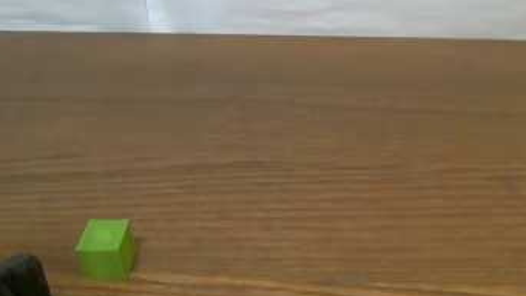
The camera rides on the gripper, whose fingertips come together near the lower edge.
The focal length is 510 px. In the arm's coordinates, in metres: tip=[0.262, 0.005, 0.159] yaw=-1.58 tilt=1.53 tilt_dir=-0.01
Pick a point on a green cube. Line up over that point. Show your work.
Green cube: pixel (107, 247)
Where the gripper would land: below the picture
Error right in the picture ≈ -0.117 m
Error up in the picture ≈ 0.155 m
Picture right, in the arm's axes = (cos(yaw), sin(yaw)) = (cos(-1.58), sin(-1.58)) = (-0.009, -1.000)
Picture up, in the arm's axes = (-sin(yaw), cos(yaw)) = (1.000, -0.009)
Move = error right × picture right + error up × picture up = -0.117 × (-0.009, -1.000) + 0.155 × (1.000, -0.009) = (0.156, 0.116) m
Target = tip + move = (0.262, 0.005) + (0.156, 0.116) = (0.418, 0.121) m
Distance to move = √(0.156² + 0.116²) = 0.194 m
Lined up already (within 0.02 m)? 0.194 ≥ 0.02, so no
